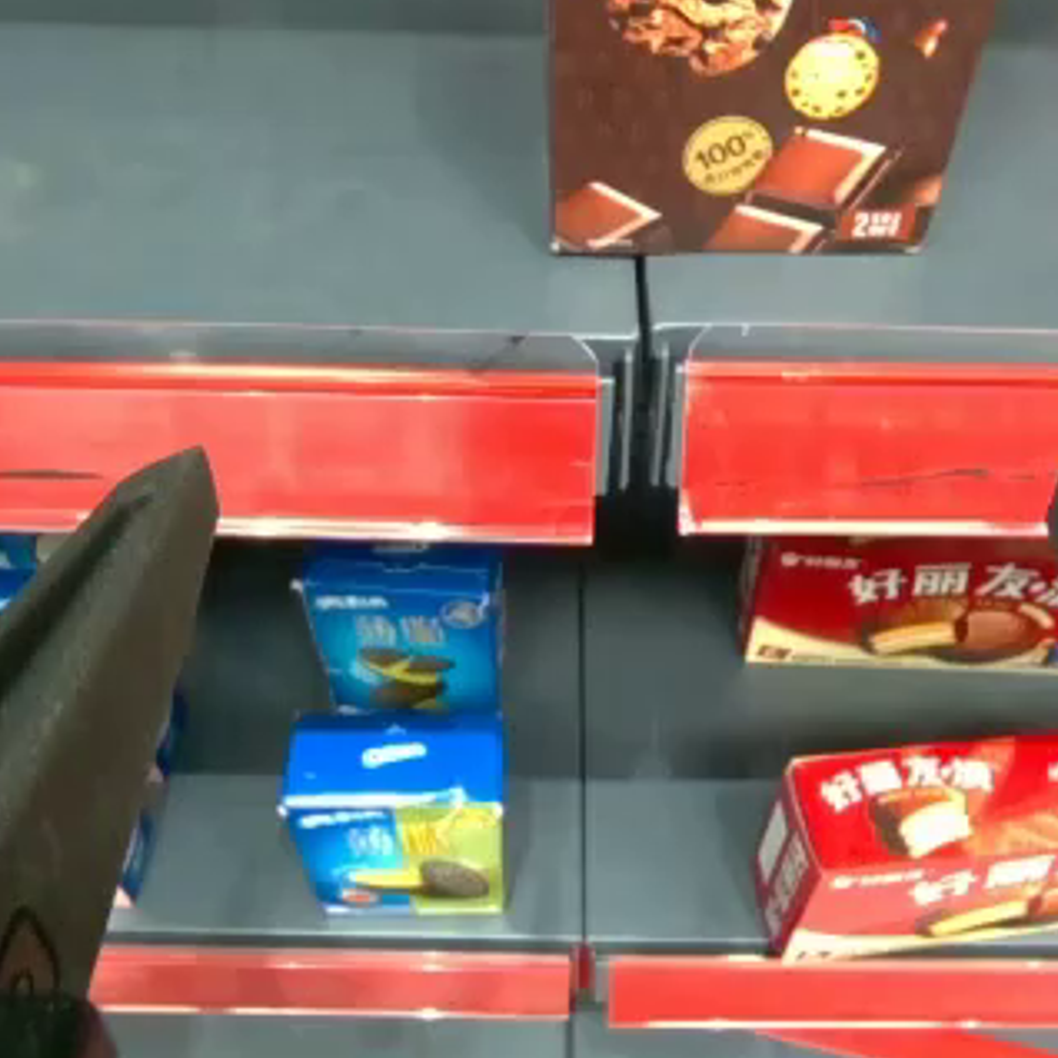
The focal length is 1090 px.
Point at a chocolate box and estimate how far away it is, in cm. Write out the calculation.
Location: (763, 41)
Edges: (553, 88), (966, 88)
Span in pixels = 966 - 553 = 413 px
True span ≈ 8.8 cm
Depth = focal length * true span / span in pixels = 1090 * 8.8 / 413 = 23.2 cm
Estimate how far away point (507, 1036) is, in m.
0.585
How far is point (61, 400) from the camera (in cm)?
24.7
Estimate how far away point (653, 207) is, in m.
0.253
